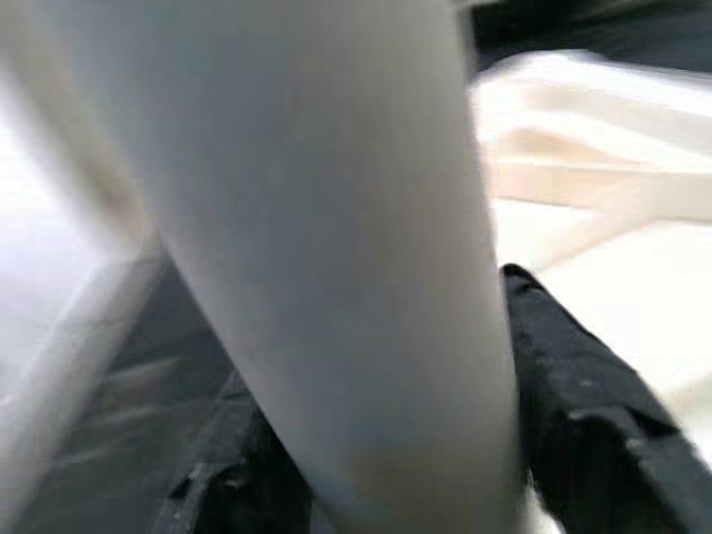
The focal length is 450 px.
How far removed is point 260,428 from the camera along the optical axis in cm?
6.1

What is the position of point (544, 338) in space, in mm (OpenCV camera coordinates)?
(27, 11, 65)

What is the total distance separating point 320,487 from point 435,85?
5.4 cm

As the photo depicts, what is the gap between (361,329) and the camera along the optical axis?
0.167 ft

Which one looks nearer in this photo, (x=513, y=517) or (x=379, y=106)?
(x=379, y=106)

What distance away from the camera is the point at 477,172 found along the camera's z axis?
56 millimetres

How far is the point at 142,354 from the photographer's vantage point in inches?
12.12

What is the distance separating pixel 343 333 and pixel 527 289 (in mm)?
39

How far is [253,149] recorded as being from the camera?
4.5cm

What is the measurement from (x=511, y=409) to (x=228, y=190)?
0.046m

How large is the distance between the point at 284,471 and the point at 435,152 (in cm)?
4.8

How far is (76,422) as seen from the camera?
262 millimetres

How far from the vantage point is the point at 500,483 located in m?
0.062

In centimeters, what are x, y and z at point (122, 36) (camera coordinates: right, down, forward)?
(-2.2, -2.1, 4.1)

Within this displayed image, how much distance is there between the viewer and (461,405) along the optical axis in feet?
0.180
